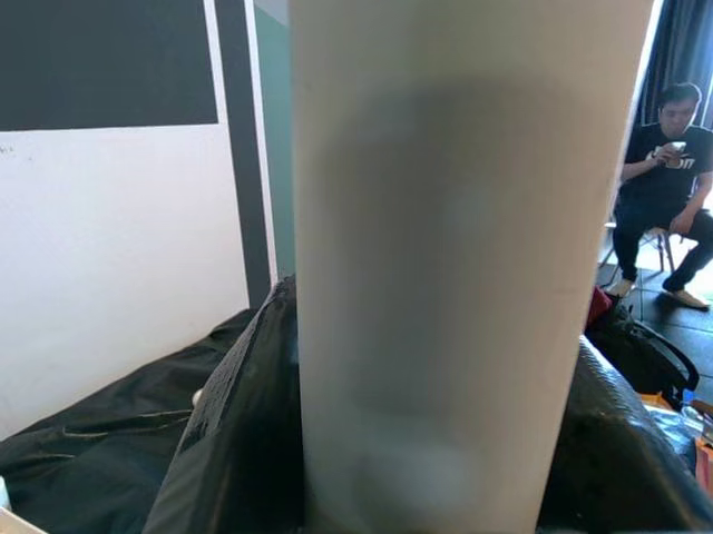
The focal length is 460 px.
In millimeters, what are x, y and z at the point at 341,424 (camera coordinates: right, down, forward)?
(-3, 20, 56)

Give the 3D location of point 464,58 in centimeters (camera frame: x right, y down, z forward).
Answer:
(1.1, -2.2, 4.9)

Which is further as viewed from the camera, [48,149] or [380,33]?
[48,149]

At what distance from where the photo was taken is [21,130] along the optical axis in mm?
550

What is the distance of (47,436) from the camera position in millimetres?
518

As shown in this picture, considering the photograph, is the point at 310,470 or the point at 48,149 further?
the point at 48,149

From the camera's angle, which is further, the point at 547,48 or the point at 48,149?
the point at 48,149

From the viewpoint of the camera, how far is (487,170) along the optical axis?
2.06 inches

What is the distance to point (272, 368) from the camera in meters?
0.06

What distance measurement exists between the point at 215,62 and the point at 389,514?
2.902ft

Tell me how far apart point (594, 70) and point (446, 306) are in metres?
0.03

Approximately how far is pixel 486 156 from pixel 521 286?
0.056 feet

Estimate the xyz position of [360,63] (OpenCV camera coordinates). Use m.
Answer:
(-0.001, -0.024, 0.053)

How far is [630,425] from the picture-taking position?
5.8 cm

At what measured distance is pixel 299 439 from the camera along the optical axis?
0.06 meters

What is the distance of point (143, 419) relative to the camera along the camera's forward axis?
55.1cm

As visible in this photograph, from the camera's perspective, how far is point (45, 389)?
1.972ft

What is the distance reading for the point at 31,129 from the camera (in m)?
0.56

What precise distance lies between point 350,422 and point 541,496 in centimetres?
2.9

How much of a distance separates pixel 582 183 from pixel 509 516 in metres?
0.04
